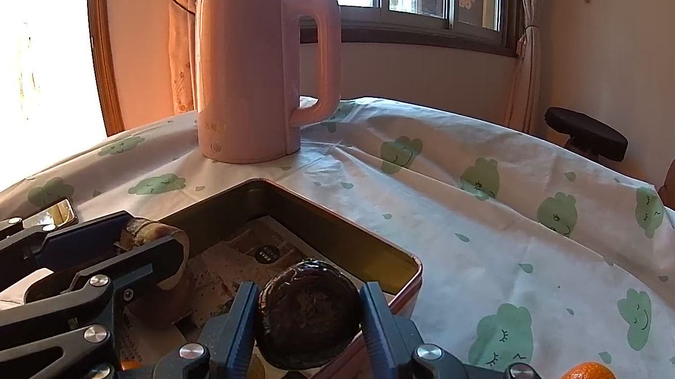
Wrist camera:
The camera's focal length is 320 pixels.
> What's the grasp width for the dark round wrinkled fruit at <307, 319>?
4.0 centimetres or so.
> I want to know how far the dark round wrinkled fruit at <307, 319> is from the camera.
Around 10.2 centimetres.
